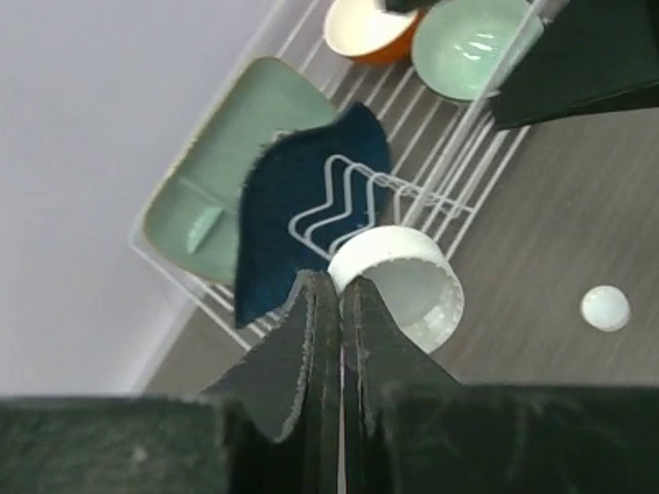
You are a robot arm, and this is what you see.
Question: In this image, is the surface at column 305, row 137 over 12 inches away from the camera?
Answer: Yes

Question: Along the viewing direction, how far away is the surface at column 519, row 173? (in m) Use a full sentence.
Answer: The surface at column 519, row 173 is at a depth of 0.550 metres.

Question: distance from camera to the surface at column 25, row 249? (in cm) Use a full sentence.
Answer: From where the picture was taken, the surface at column 25, row 249 is about 63.6 centimetres away.

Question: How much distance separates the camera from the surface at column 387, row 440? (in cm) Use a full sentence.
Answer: Measured from the camera, the surface at column 387, row 440 is 4.0 centimetres away.

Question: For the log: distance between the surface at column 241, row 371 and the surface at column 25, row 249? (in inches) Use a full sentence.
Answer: A straight line from the surface at column 241, row 371 to the surface at column 25, row 249 would be 24.1 inches long.

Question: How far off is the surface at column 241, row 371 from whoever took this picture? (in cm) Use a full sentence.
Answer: The surface at column 241, row 371 appears at a camera distance of 9.2 centimetres.

